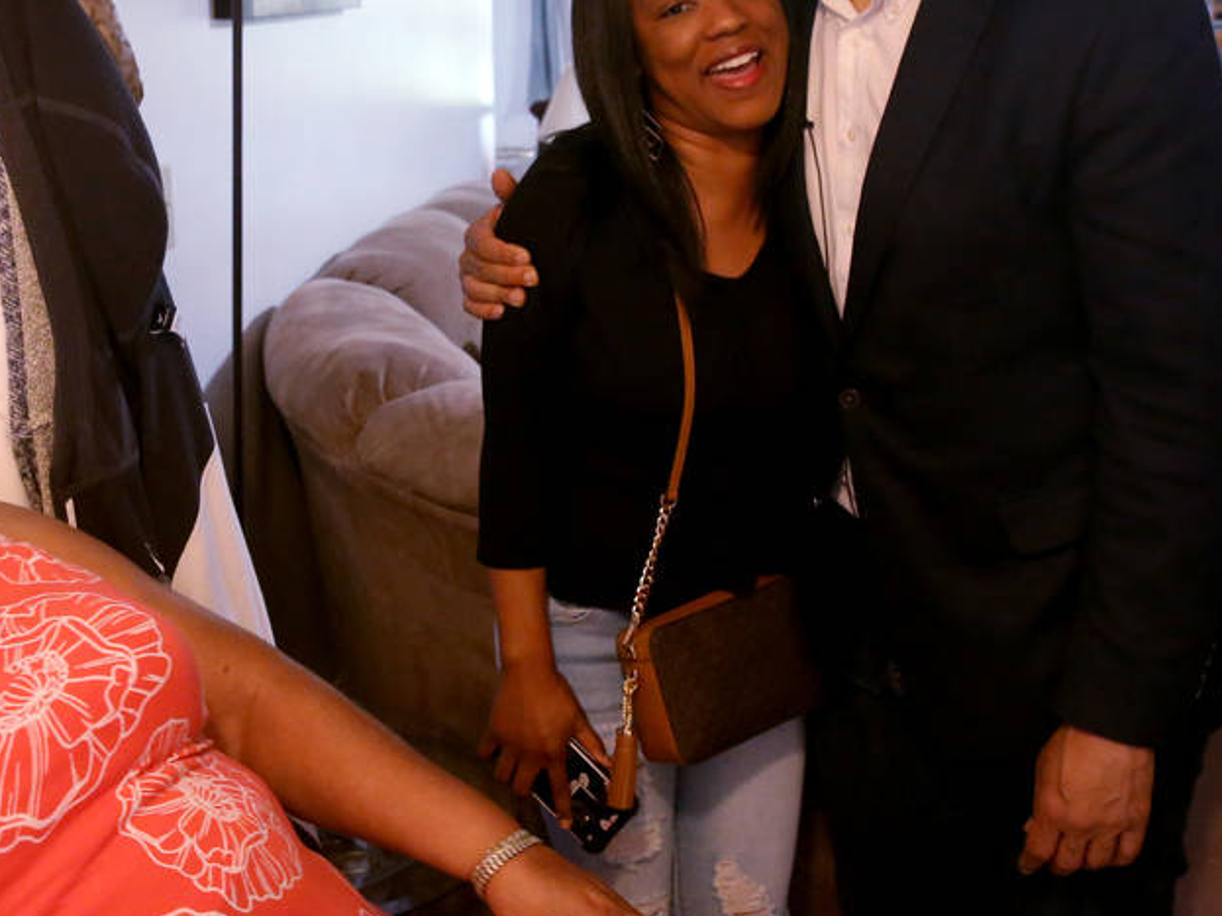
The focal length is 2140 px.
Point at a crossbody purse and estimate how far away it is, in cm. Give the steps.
Location: (705, 652)
Opposite edges: (683, 305), (701, 758)
Apparent span = √((701 − 683)² + (758 − 305)²) = 453 px
True span ≈ 40.0 cm
Depth = focal length × true span ÷ apparent span = 2140 × 40.0 ÷ 453 = 189.0 cm
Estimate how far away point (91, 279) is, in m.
1.800
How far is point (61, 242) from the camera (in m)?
1.765
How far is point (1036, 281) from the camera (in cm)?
175.4
